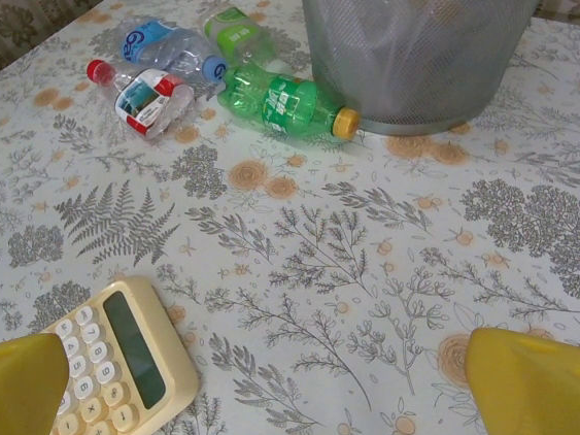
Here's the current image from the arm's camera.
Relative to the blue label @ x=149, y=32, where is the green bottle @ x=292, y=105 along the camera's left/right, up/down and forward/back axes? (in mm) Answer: Right by 184 mm, then down by 133 mm, then back by 139 mm
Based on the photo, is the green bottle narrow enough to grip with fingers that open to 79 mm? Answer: Yes
